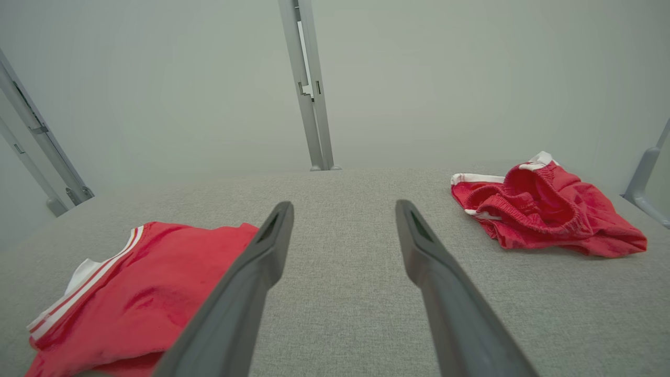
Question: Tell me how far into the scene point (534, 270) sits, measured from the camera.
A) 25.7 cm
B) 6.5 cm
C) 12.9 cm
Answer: A

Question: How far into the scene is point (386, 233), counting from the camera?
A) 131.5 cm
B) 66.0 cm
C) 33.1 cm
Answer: C

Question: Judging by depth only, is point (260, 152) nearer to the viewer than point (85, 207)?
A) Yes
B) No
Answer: B

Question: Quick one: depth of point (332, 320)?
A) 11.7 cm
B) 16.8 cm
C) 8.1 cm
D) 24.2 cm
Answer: D

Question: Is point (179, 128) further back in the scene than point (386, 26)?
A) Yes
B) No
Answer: A

